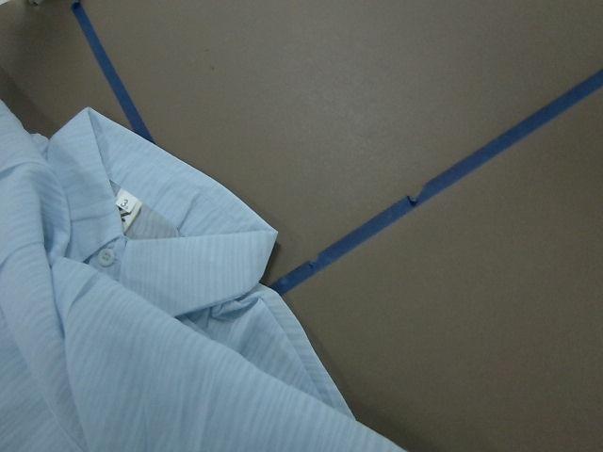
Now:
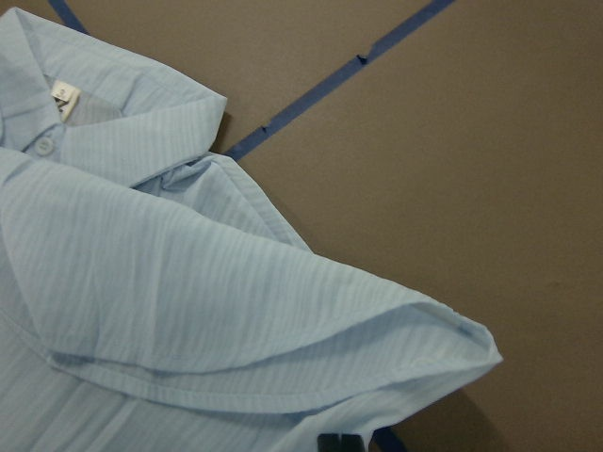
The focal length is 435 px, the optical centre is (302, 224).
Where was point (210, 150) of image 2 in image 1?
[259, 282]
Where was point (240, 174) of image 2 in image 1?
[285, 315]
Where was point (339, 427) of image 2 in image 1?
out of view
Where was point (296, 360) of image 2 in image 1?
out of view
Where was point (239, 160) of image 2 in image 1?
[285, 295]
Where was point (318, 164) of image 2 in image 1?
[362, 310]
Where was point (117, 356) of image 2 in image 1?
out of view
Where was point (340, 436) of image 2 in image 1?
out of view
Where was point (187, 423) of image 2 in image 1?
out of view
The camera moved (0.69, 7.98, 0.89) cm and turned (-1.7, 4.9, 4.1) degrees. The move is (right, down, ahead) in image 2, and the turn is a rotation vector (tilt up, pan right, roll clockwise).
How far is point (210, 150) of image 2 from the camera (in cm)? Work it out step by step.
Match in image 1: (259, 282)
Lens distortion: small
Without the rotation = (259, 282) rotated by (1.7, -4.9, -4.1) degrees = (225, 274)
Parallax in y = 274 - 150 = 124 px
Pixels from centre = 274 - 224 = 50 px
Depth = (focal length * move down - pixels from centre * move ahead) / parallax = (435 * 7.98 - 50 * 0.89) / 124 = (3471.3 - 44.5) / 124 = 3426.8 / 124 = 27.6 cm
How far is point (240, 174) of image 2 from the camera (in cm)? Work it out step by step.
Match in image 1: (285, 315)
Lens distortion: small
Without the rotation = (285, 315) rotated by (1.7, -4.9, -4.1) degrees = (254, 304)
Parallax in y = 304 - 174 = 130 px
Pixels from centre = 304 - 224 = 80 px
Depth = (focal length * move down - pixels from centre * move ahead) / parallax = (435 * 7.98 - 80 * 0.89) / 130 = (3471.3 - 71.2) / 130 = 3400.1 / 130 = 26.2 cm
